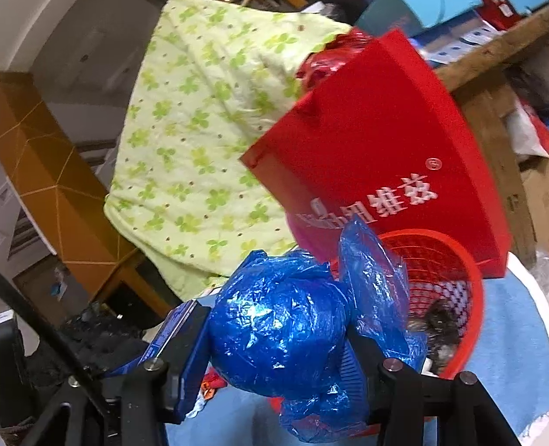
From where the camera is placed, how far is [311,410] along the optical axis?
3.86 inches

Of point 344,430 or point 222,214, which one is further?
point 222,214

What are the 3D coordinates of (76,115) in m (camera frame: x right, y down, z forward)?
(-2.385, -1.359, 2.408)

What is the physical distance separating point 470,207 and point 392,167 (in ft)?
0.336

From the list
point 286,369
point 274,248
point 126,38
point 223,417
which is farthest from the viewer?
point 126,38

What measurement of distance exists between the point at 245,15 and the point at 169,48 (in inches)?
21.39

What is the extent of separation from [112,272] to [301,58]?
1289 millimetres

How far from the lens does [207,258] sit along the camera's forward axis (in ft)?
3.881

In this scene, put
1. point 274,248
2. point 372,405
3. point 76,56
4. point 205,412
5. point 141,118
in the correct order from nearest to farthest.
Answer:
point 372,405 → point 205,412 → point 274,248 → point 141,118 → point 76,56

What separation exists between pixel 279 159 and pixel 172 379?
29.7 cm

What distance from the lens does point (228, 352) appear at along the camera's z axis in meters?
0.096

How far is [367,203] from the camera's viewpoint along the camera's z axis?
0.312 meters

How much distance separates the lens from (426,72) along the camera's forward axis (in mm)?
214

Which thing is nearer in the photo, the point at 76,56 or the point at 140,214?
the point at 140,214

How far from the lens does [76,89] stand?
7.129 feet

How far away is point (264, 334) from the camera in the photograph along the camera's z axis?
9.4 centimetres

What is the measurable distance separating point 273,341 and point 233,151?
1168mm

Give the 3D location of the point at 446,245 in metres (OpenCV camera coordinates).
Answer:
(0.171, 0.020, 0.226)

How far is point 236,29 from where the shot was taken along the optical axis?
2.691ft

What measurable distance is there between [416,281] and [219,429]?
0.437m

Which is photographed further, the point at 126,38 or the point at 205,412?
the point at 126,38

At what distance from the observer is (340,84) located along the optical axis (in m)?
0.230

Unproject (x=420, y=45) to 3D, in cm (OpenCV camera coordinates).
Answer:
(27.9, -34.6, 37.3)
